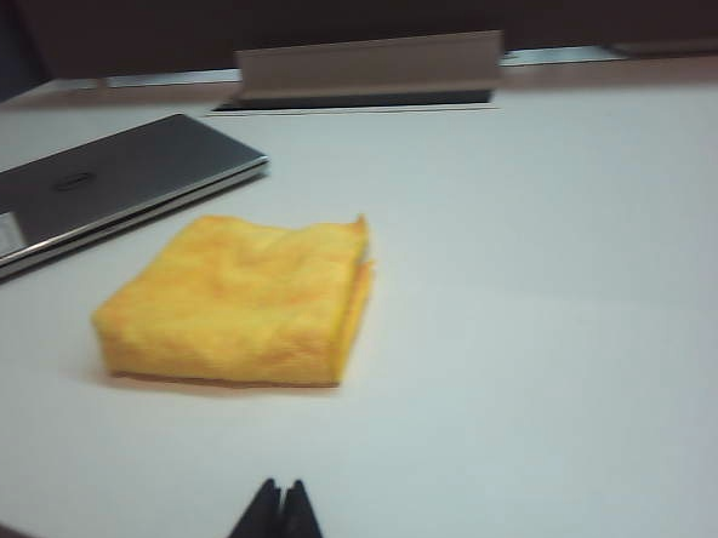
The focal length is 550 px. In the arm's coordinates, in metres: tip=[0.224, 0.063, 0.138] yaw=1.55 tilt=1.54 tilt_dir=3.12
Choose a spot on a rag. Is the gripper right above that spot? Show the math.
Rag: at (239, 302)
Going straight down, the gripper lands: below the image
Gap right in the image ≈ -0.071 m
Gap up in the image ≈ 0.224 m
Image right, in the arm's axes = (cos(yaw), sin(yaw)) = (cos(1.55), sin(1.55)) = (0.021, 1.000)
Image up, in the arm's axes = (-sin(yaw), cos(yaw)) = (-1.000, 0.021)
Move = gap right × image right + gap up × image up = -0.071 × (0.021, 1.000) + 0.224 × (-1.000, 0.021) = (-0.225, -0.066) m
Goal = tip + move = (0.224, 0.063) + (-0.225, -0.066) = (-0.001, -0.003) m
Distance to move = √((-0.225)² + (-0.066)²) = 0.234 m
Lined up (within 0.02 m)? 0.234 ≥ 0.02, so no
